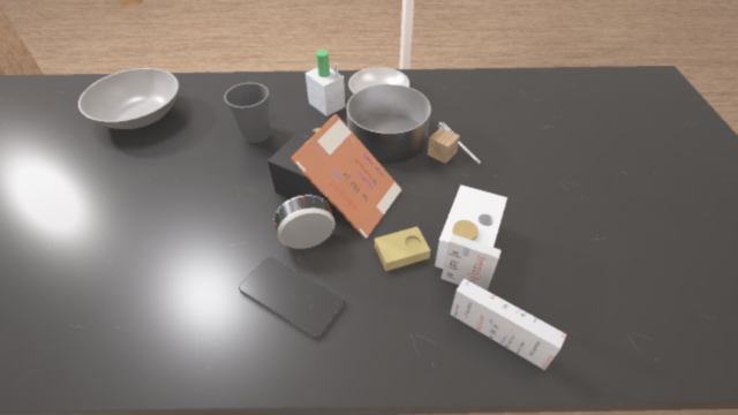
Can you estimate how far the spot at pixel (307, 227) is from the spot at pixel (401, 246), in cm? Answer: 14
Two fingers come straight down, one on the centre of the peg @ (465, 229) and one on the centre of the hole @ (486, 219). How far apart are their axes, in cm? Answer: 4
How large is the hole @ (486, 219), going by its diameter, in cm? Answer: 2
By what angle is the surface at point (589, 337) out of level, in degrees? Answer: 0
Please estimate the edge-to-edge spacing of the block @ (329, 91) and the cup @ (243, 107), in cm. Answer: 10
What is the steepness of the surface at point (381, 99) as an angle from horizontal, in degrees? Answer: 90
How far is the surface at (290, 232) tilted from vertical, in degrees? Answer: 0
